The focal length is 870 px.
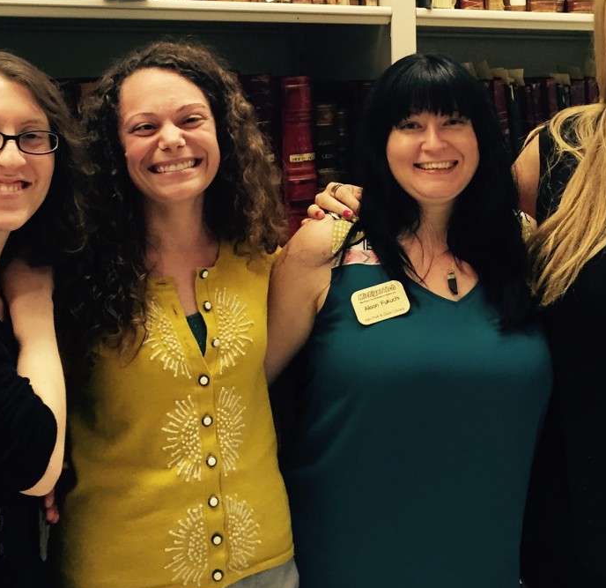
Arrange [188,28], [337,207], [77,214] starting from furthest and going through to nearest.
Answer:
[188,28] → [337,207] → [77,214]

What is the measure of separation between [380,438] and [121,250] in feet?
1.75

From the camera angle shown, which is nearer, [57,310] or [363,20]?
[57,310]

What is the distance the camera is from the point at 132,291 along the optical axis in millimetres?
1395

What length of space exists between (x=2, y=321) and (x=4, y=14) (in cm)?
60

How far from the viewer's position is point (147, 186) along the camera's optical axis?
1.42 m

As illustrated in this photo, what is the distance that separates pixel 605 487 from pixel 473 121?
680 millimetres

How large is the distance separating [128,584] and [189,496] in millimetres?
163

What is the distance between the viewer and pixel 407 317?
1.49 meters

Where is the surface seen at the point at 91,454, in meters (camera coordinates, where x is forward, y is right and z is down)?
(1.39, -0.33, 0.25)

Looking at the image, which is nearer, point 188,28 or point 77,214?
point 77,214

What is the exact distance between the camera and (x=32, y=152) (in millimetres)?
1267

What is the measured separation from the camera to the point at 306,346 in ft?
5.30

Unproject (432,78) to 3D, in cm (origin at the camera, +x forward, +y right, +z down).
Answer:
(150, 22, -37)

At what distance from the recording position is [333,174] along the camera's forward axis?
194 cm

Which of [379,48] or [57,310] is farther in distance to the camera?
[379,48]

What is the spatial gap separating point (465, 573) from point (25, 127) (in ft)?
3.38

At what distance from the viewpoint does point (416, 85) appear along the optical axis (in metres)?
1.51

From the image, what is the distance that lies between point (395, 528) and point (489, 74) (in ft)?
3.85

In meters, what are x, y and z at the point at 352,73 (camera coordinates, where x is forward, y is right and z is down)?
(1.99, 0.11, -0.50)

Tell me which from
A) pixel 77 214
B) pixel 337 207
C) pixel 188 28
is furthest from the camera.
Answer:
pixel 188 28

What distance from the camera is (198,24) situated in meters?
2.11

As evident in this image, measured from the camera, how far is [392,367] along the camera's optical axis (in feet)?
4.79
